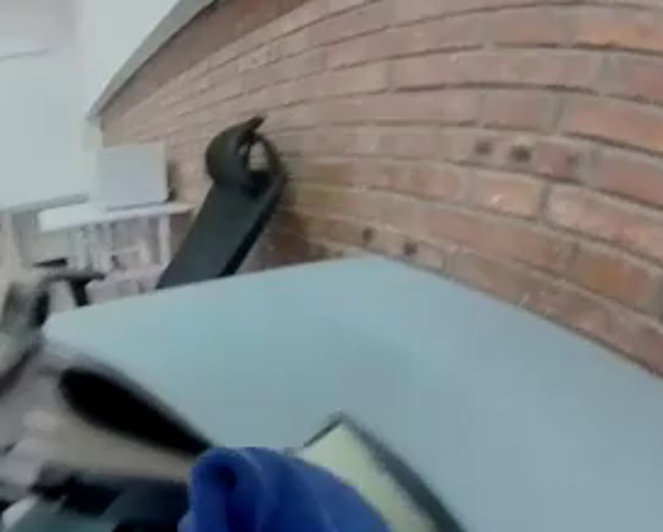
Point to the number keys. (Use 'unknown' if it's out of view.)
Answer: unknown
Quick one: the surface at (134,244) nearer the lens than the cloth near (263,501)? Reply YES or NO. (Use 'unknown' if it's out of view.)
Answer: NO
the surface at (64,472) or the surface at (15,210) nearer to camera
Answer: the surface at (64,472)
